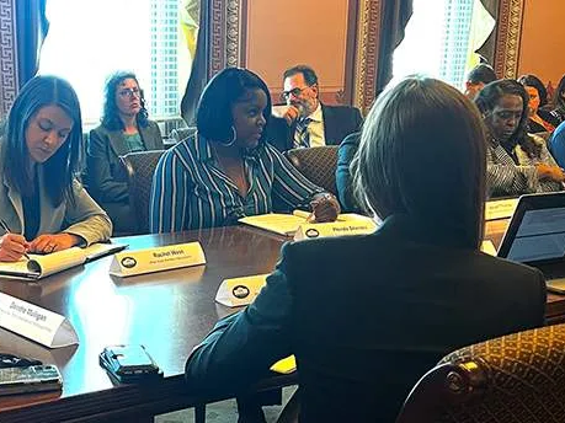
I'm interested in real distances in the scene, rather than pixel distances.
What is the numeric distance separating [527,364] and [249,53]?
173 inches

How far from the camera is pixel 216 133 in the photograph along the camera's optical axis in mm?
2607

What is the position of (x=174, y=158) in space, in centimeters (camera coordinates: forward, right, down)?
(261, -35, -17)

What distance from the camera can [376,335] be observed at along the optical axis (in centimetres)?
121

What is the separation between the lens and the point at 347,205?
303 centimetres

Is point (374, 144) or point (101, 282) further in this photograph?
point (101, 282)

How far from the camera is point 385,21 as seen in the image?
5.76m

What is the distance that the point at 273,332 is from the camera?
124 centimetres

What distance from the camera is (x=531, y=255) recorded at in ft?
6.69

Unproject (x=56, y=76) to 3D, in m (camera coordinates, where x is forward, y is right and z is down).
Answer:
(2.19, -0.61, -0.36)

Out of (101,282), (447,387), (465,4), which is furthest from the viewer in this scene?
(465,4)

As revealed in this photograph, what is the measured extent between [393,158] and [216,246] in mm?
1122

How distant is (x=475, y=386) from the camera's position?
96 cm

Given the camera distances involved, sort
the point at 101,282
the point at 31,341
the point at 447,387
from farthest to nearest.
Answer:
the point at 101,282
the point at 31,341
the point at 447,387

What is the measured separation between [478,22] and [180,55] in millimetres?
2678

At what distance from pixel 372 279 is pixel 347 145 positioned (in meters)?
1.95

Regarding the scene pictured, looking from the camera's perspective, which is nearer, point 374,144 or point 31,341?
point 374,144

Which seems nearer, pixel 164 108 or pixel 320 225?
pixel 320 225

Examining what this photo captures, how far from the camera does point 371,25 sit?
225 inches

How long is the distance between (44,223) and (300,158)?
1.22m

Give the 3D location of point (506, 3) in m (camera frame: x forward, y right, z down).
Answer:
(6.57, 1.78, -1.66)

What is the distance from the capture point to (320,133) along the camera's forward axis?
498 cm

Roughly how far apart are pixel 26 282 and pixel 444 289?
1.02 metres
